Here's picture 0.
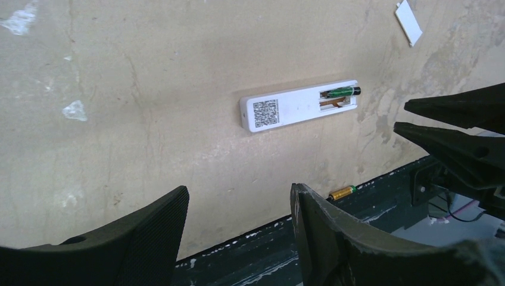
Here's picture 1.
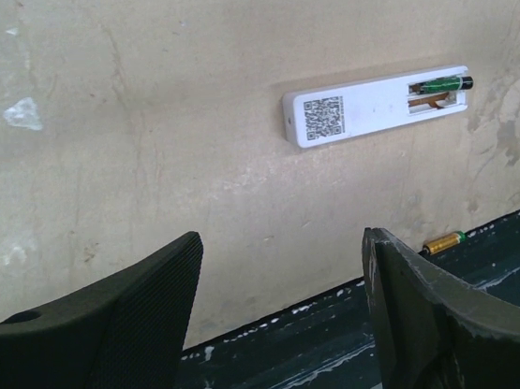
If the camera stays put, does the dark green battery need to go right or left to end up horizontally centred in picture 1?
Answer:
Left.
